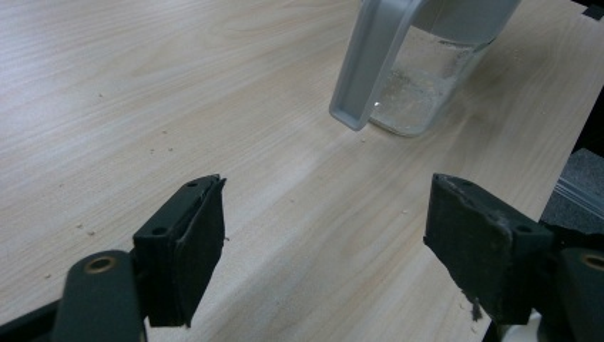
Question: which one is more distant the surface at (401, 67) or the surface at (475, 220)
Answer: the surface at (401, 67)

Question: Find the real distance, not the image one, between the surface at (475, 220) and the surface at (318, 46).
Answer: about 215 mm

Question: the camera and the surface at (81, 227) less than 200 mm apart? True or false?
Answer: true

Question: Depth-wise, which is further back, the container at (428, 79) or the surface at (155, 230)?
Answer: the container at (428, 79)

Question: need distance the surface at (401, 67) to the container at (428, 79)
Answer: about 16 mm

